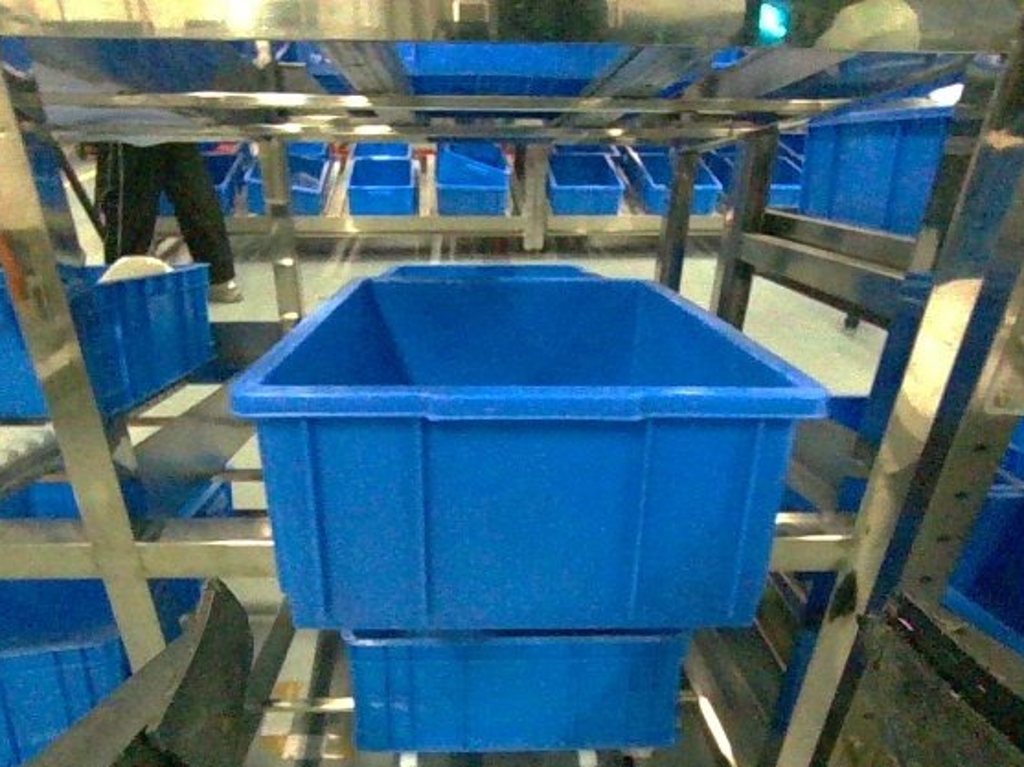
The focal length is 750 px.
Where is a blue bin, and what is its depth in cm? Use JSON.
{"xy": [530, 462], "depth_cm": 46.2}
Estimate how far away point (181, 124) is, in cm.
87.0
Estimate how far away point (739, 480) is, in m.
0.472
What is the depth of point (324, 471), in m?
0.460
